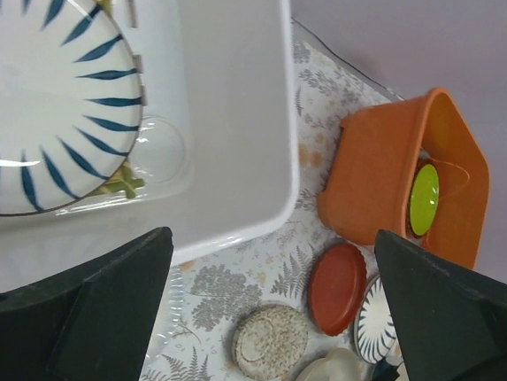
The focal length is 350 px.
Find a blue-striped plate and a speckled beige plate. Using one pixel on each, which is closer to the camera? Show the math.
Blue-striped plate: at (72, 89), depth ~ 29.6 cm
Speckled beige plate: at (270, 338), depth ~ 54.1 cm
Depths: 29.6 < 54.1
Closer: blue-striped plate
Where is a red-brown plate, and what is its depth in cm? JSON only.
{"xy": [337, 285], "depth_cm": 66.5}
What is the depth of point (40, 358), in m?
0.067
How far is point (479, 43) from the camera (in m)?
0.523
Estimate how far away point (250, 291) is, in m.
0.512
